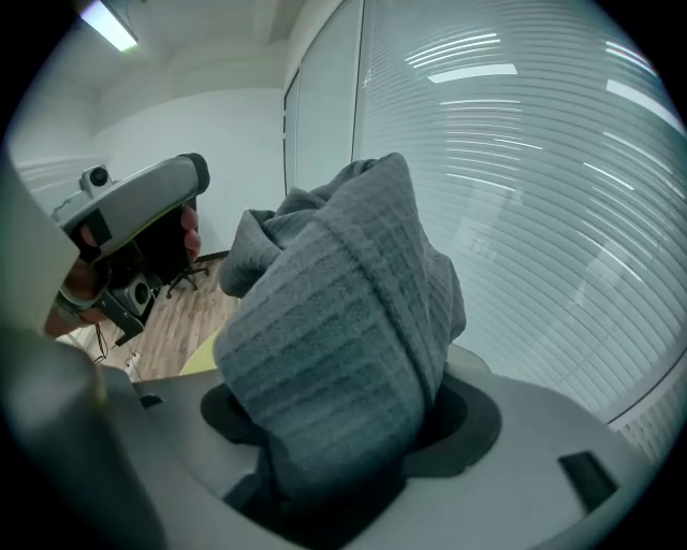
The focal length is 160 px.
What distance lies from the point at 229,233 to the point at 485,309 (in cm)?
298.7

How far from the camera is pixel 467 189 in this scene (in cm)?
29.8

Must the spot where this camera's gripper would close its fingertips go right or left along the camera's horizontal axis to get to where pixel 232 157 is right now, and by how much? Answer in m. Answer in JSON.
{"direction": "left", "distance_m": 1.553}

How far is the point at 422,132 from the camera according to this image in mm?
340

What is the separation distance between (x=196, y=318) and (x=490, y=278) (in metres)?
2.17

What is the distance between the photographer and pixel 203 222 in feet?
6.37

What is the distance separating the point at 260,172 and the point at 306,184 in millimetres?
1392

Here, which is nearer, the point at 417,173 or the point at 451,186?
the point at 451,186

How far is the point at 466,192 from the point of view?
30.3 centimetres

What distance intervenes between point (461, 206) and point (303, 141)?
1389 millimetres

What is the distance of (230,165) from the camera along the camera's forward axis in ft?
5.70

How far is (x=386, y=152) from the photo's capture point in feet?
1.55

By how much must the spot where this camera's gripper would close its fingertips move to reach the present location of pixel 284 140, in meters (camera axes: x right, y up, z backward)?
(-0.817, 1.922, -1.672)

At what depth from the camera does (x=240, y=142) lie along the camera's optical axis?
1.62 m

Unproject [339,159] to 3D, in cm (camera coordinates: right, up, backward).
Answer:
(-2.5, 58.4, -71.4)

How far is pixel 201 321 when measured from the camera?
4.245 ft

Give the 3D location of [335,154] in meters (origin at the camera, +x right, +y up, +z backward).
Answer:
(-0.049, 0.638, -0.734)

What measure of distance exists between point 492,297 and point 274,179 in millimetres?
2742

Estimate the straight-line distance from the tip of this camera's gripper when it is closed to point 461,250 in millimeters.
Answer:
406

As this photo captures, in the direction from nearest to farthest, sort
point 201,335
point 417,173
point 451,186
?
point 451,186 < point 417,173 < point 201,335

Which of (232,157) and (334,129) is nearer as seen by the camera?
(334,129)

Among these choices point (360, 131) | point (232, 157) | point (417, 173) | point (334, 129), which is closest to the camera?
point (417, 173)

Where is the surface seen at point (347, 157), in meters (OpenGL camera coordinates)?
(0.011, 0.543, -0.648)

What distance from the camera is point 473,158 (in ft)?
0.84

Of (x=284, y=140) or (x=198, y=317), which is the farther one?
(x=284, y=140)

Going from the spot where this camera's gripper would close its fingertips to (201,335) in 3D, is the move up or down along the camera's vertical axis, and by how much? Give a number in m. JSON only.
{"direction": "down", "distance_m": 0.509}

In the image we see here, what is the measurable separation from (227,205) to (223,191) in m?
0.21
